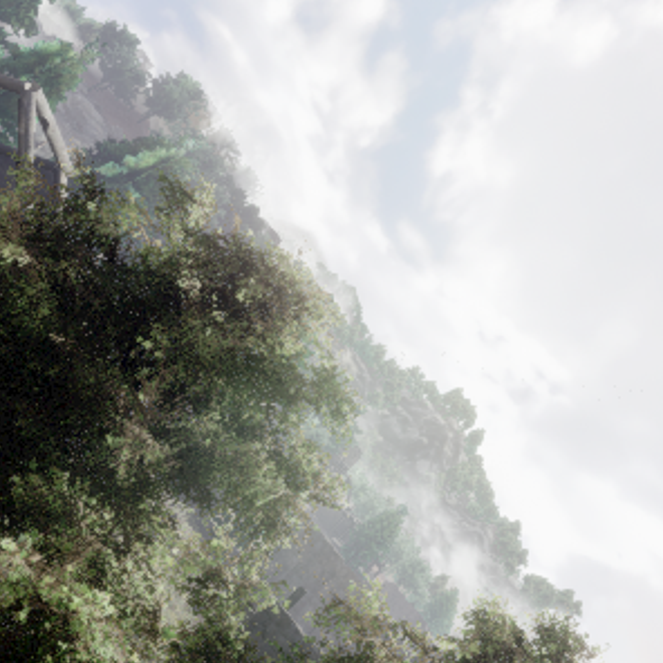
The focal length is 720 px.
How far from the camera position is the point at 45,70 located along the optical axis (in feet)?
110

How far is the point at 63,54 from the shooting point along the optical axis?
33758mm

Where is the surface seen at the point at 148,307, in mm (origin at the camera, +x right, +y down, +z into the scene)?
(-2852, -464, 12516)

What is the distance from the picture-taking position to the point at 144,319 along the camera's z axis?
43.4 feet

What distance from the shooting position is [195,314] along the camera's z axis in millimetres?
11566

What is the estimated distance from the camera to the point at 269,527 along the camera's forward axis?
38.0 ft

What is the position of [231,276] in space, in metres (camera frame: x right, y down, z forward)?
(-1.60, -0.99, 12.66)

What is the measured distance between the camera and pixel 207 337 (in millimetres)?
11995

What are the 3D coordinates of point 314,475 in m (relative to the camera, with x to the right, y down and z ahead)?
(-0.21, 2.59, 13.98)

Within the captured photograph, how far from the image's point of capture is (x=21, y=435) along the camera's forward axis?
11341 mm

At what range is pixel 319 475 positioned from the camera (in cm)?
1400

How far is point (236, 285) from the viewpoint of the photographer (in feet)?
41.6
